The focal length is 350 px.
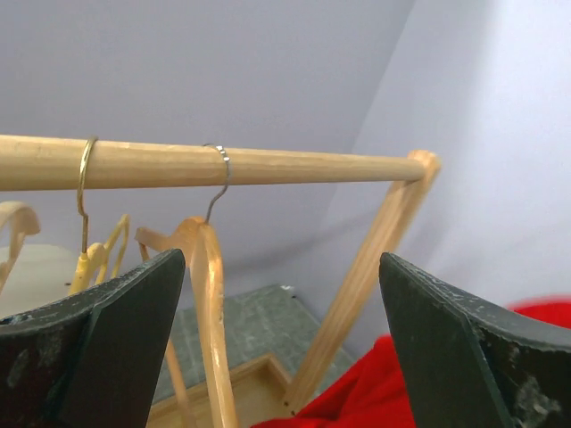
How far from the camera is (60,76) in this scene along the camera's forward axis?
460mm

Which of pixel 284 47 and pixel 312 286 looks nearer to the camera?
pixel 284 47

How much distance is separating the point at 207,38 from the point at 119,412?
22.41 inches

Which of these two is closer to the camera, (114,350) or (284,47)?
(114,350)

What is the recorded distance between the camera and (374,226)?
1.727 ft

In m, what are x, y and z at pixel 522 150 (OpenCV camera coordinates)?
(0.437, -0.122, 0.635)

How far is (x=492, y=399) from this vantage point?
76mm

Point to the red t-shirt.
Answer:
(401,392)

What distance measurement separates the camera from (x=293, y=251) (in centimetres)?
102.7

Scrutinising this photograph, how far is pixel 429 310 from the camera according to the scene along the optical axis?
0.356ft

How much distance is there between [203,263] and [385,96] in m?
0.72

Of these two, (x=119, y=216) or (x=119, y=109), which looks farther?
(x=119, y=216)

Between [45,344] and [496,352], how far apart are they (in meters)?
0.09

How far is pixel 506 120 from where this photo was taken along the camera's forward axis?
650 mm

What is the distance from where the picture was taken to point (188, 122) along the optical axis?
0.61 meters

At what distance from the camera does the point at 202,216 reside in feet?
2.44

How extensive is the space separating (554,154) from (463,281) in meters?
0.29

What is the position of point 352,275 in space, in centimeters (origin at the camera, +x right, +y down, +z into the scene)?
(10.9, 9.4, 56.0)

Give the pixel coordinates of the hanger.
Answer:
[210,294]
